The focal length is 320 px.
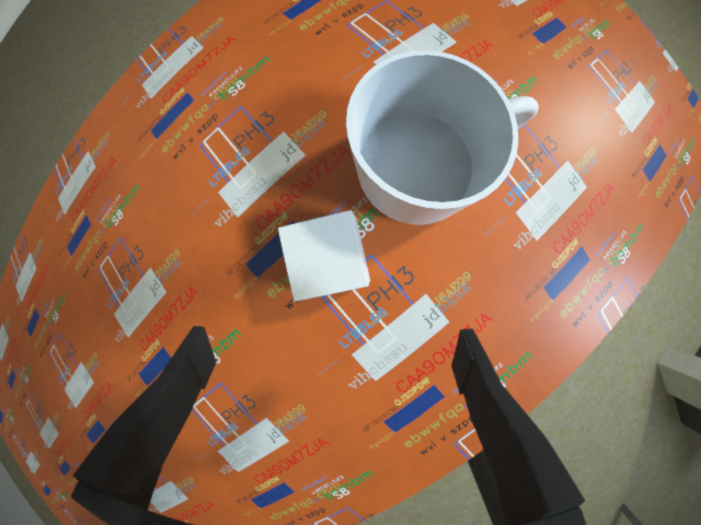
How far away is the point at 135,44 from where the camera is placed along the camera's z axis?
120.7cm

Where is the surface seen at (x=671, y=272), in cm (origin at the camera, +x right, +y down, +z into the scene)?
(154.9, 5.0, 100.7)

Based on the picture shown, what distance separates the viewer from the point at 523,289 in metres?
0.220

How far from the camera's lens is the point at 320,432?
0.775 ft

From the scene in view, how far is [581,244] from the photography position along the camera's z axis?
8.45 inches

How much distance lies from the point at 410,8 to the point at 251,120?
0.173 meters

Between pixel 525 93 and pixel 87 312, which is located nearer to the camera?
pixel 525 93

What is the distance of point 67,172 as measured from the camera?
25.5 cm

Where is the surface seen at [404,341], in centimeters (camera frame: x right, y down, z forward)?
(4.0, 5.8, 22.9)

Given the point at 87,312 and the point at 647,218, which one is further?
the point at 87,312

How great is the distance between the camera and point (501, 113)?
0.484ft

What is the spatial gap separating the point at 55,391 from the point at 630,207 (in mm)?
664

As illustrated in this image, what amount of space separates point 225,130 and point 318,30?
4.70 inches

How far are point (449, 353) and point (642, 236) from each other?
0.212 metres

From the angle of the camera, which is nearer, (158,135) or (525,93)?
(525,93)

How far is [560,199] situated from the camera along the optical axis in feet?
0.707

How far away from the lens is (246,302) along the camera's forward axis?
0.781ft
